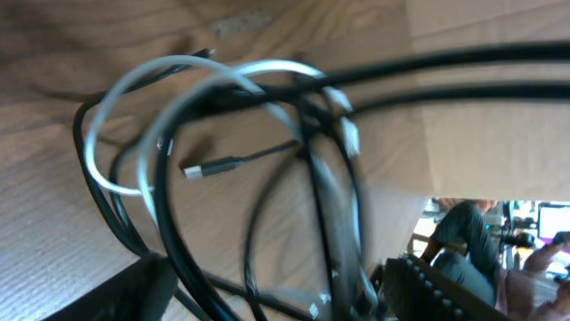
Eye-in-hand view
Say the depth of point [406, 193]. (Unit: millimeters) roughly 667 mm
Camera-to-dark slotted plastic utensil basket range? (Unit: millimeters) not in frame
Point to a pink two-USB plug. pink two-USB plug not found
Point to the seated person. [473, 248]
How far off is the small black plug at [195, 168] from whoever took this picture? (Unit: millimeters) roughly 263 mm
